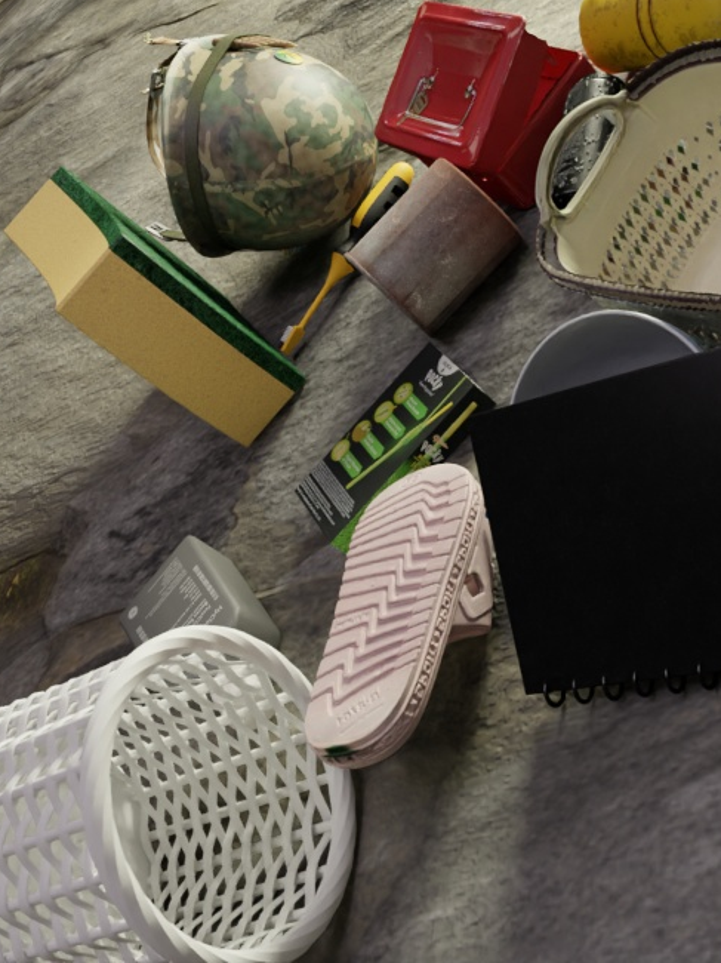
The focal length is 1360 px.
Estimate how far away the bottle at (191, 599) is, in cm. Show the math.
Edges: (120, 622), (274, 622)
Actual span parallel to the image plane ≈ 10.8 cm
Span in the image = 274 − 120 = 154 px
Distance from the camera = focal length × actual span / span in the image = 1360 × 10.8 / 154 = 95.4 cm
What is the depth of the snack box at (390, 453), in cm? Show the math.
Edges: (465, 372), (319, 529)
Actual span parallel to the image plane ≈ 15.3 cm
Span in the image = √((465 − 319)² + (529 − 372)²) = 214 px
Distance from the camera = focal length × actual span / span in the image = 1360 × 15.3 / 214 = 97.2 cm
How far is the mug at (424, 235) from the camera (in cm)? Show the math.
Edges: (484, 193), (385, 296)
Actual span parallel to the image plane ≈ 10.9 cm
Span in the image = √((484 − 385)² + (296 − 193)²) = 143 px
Distance from the camera = focal length × actual span / span in the image = 1360 × 10.9 / 143 = 103.7 cm
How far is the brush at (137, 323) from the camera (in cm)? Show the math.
Edges: (23, 205), (281, 410)
Actual span parallel to the image plane ≈ 27.5 cm
Span in the image = √((281 − 23)² + (410 − 205)²) = 330 px
Distance from the camera = focal length × actual span / span in the image = 1360 × 27.5 / 330 = 113.3 cm
